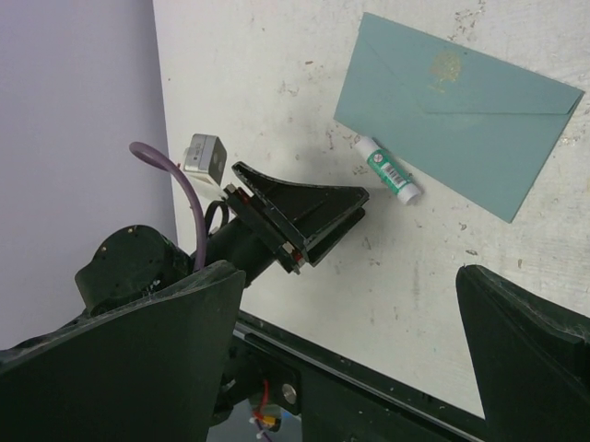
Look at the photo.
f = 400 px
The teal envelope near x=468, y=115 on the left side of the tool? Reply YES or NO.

NO

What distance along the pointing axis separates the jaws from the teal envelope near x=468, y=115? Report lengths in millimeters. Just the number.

200

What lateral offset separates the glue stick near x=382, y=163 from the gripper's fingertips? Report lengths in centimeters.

right by 2.9

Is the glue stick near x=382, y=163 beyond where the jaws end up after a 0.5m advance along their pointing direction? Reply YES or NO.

NO

